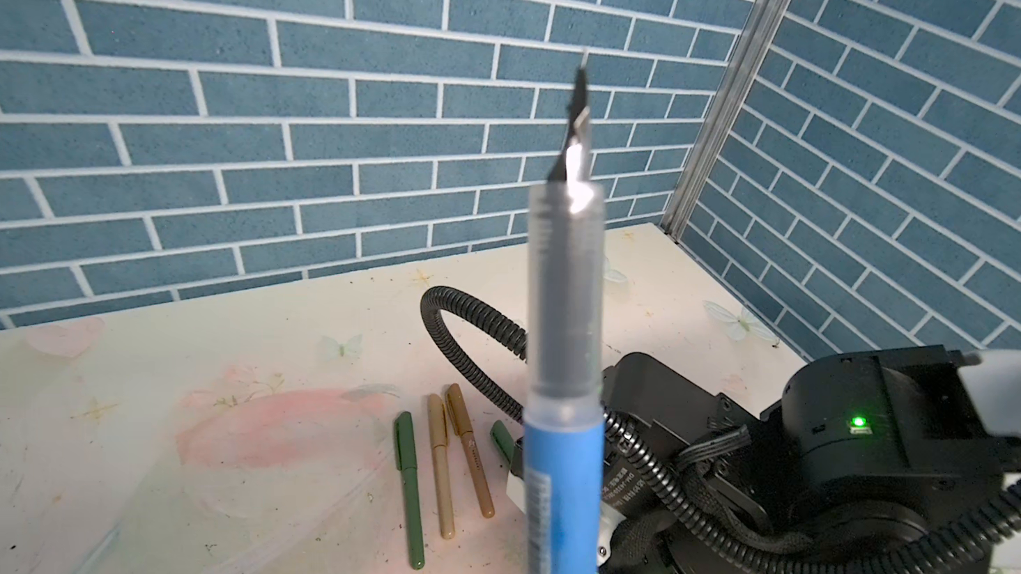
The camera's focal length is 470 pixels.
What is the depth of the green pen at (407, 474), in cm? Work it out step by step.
Real size ≈ 13.4 cm
Endpoints: (402, 413), (416, 568)
Size in the image = √((416 − 402)² + (568 − 413)²) = 156 px
Depth = focal length × real size ÷ size in the image = 470 × 13.4 ÷ 156 = 40.4 cm
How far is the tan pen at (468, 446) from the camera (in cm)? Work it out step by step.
Real size ≈ 13.4 cm
Endpoints: (450, 386), (490, 517)
Size in the image = √((490 − 450)² + (517 − 386)²) = 137 px
Depth = focal length × real size ÷ size in the image = 470 × 13.4 ÷ 137 = 46.0 cm
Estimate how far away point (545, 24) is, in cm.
52.6
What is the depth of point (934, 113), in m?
0.572
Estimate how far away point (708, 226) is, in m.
0.868
